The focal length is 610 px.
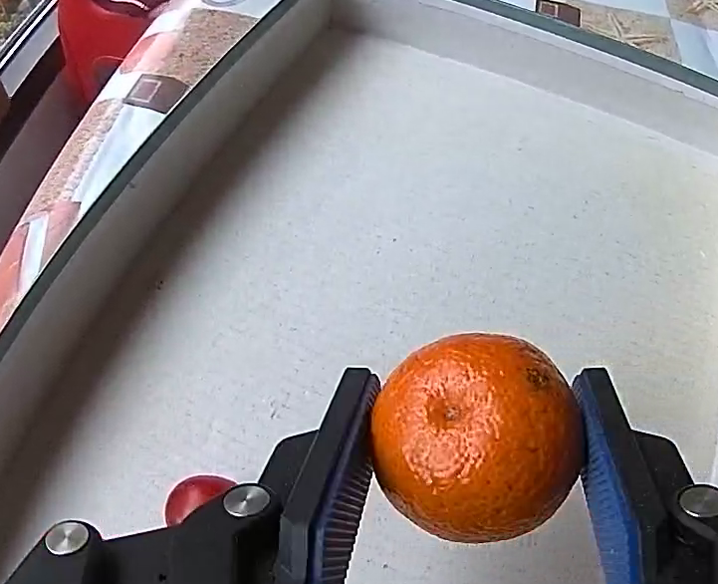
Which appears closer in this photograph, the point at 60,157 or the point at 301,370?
the point at 301,370

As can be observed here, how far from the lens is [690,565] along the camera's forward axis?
68 mm

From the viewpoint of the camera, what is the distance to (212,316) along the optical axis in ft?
0.639

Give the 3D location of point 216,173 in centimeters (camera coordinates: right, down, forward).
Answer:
(-5.4, -4.3, 22.4)

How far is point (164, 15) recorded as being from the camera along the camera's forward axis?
28.0 cm

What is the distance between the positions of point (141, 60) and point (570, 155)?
196 millimetres

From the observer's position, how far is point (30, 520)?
160mm

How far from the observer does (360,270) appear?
203mm

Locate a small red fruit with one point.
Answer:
(192, 493)

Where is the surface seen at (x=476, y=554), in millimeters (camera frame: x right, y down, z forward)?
(29, 73, 157)

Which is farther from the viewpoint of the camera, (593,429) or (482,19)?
(482,19)

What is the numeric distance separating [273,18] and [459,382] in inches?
7.24

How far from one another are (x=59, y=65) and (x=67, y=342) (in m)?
0.887

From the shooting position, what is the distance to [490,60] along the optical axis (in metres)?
0.249

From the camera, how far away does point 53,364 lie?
179 millimetres

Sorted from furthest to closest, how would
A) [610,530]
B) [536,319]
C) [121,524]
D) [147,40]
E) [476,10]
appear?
[147,40] > [476,10] > [536,319] > [121,524] > [610,530]

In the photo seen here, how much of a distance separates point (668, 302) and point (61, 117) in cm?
97.4

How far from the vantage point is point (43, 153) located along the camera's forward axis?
2.893 feet
